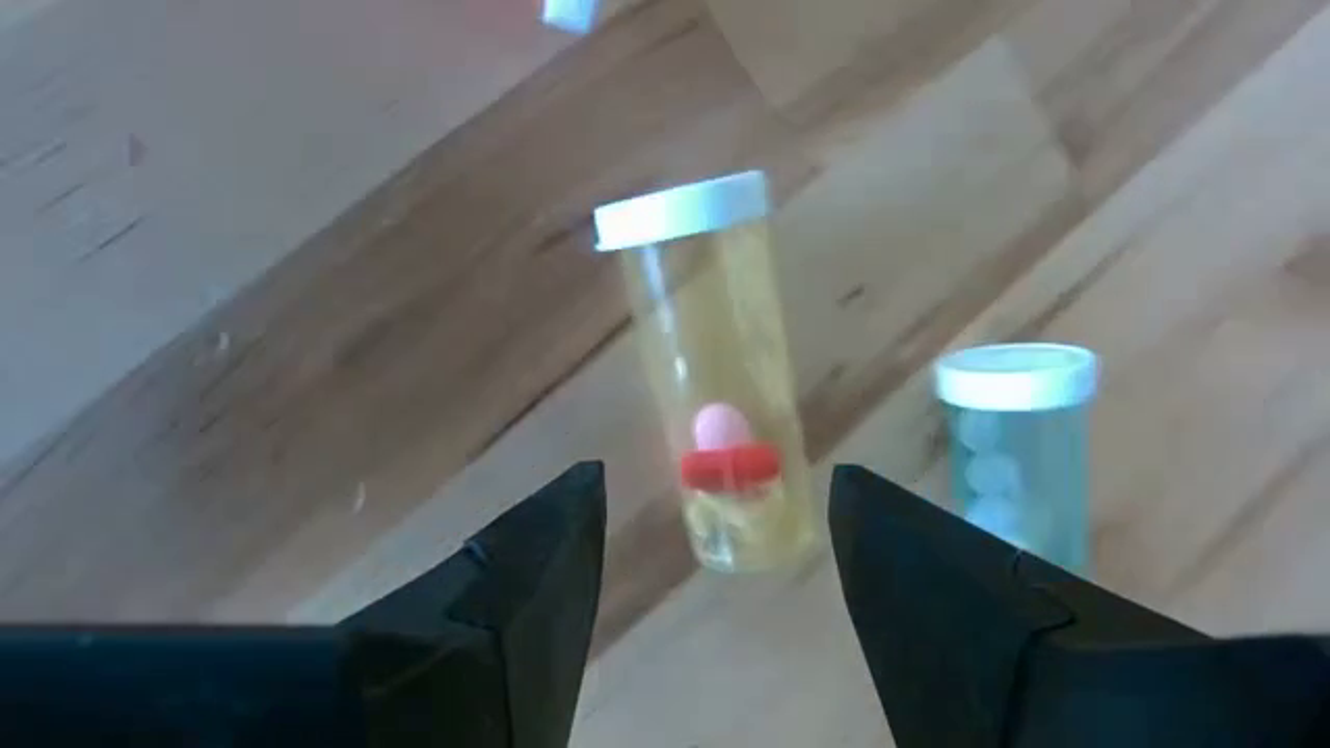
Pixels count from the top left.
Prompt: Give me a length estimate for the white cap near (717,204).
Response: 2.8 centimetres

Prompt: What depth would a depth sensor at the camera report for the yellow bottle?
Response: 10.5 centimetres

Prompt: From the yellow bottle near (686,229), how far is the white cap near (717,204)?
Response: 0.6 centimetres

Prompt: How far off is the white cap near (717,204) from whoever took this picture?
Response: 10.6 centimetres

